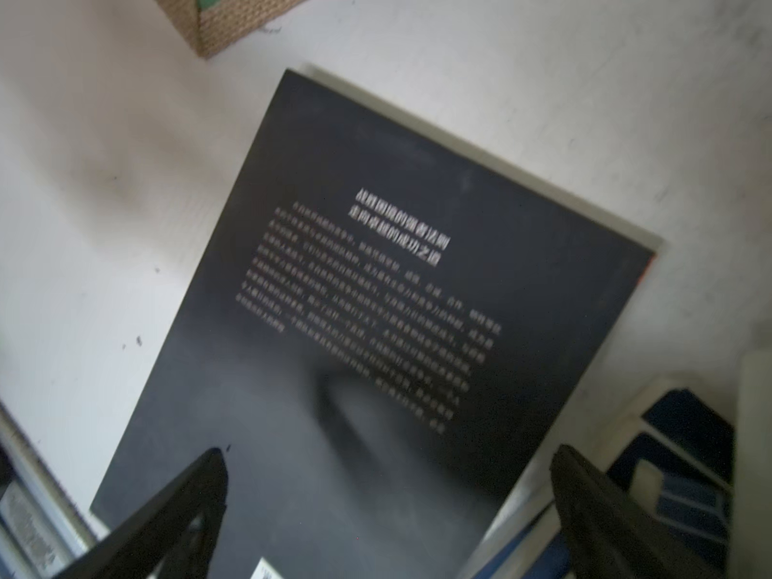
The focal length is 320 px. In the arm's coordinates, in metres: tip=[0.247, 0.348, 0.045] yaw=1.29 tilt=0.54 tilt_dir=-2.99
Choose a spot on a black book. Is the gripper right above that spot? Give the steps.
Black book: pixel (413, 166)
Where the gripper would land: (401, 431)
Gap right in the picture ≈ 0.004 m
Gap up in the picture ≈ 0.092 m
Picture right, in the arm's axes = (cos(yaw), sin(yaw)) = (cos(1.29), sin(1.29)) = (0.277, 0.961)
Picture up, in the arm's axes = (-sin(yaw), cos(yaw)) = (-0.961, 0.277)
Move = gap right × picture right + gap up × picture up = 0.004 × (0.277, 0.961) + 0.092 × (-0.961, 0.277) = (-0.087, 0.029) m
New position = tip + move = (0.247, 0.348) + (-0.087, 0.029) = (0.160, 0.377) m
Distance to move = √((-0.087)² + 0.029²) = 0.092 m
Lined up (within 0.02 m)? 0.092 ≥ 0.02, so no
